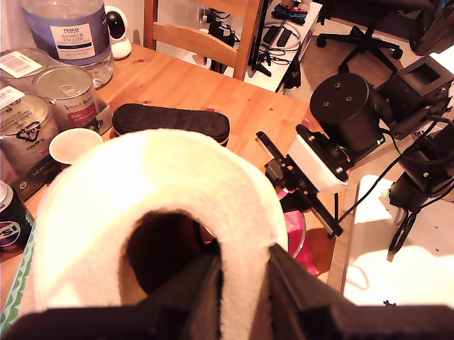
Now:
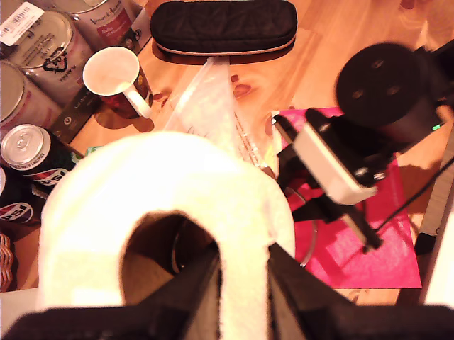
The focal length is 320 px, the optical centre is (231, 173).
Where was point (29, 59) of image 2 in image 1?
[4, 127]
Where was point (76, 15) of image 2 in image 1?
[53, 101]
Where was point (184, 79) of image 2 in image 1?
hidden
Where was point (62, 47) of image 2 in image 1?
[38, 122]
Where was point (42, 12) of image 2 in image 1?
[23, 95]
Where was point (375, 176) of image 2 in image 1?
moved
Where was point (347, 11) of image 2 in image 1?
[264, 126]
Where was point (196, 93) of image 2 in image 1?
hidden
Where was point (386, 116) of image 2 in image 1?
moved
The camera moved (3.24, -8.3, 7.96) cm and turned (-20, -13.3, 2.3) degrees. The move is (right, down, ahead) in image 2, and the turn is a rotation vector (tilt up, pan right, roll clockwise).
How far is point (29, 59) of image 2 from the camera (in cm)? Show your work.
In image 1: (4, 127)
Lens distortion: small
With the camera's turn undone = (4, 127) rotated by (20, 13.3, -2.3) degrees = (81, 24)
Parallax in x = 81 - 29 = 52 px
Pixels from centre = 81 - 231 = -150 px
Depth = (focal length * move right - pixels from centre * move ahead) / parallax = (320 * 3.24 - (-150) * 7.96) / 52 = (1036.8 - (-1194)) / 52 = 2230.8 / 52 = 42.9 cm
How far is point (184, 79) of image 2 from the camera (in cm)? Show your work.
In image 1: hidden, so can't triangulate
Depth ≈ 53.5 cm
